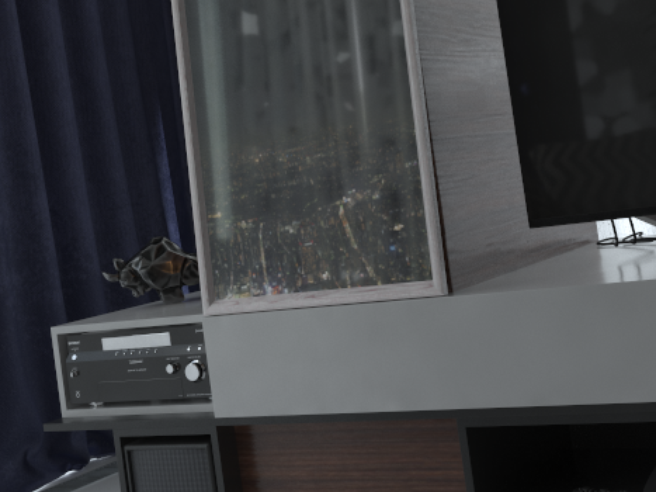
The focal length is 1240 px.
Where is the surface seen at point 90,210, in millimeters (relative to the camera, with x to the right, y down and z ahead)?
(-741, -115, 3906)

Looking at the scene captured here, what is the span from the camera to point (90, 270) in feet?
12.3

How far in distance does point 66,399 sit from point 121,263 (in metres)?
0.32

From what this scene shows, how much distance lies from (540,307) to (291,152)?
540mm

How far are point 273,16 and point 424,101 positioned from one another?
346 millimetres

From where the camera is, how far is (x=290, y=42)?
7.27 ft

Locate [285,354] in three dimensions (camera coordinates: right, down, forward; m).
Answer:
(-0.07, 0.19, 2.25)

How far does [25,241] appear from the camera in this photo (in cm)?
359

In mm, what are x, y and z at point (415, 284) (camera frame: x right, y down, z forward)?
(148, 64, 2113)

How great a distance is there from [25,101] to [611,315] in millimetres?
2159

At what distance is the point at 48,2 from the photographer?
3685mm

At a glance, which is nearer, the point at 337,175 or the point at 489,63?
the point at 337,175

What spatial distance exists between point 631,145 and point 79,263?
6.85 ft

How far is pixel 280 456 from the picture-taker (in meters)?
2.35

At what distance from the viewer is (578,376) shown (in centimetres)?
197

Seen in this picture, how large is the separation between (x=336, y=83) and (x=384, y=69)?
0.10m

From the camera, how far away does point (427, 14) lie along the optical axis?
216 cm

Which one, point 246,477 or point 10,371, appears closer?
point 246,477

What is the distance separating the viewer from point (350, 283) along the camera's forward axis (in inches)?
86.0

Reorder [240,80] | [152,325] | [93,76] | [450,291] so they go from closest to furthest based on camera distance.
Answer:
[450,291] < [240,80] < [152,325] < [93,76]

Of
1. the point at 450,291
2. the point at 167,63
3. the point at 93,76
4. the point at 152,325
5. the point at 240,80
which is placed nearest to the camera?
the point at 450,291

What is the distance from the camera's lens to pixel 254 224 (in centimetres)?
228

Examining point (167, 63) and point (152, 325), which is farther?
point (167, 63)
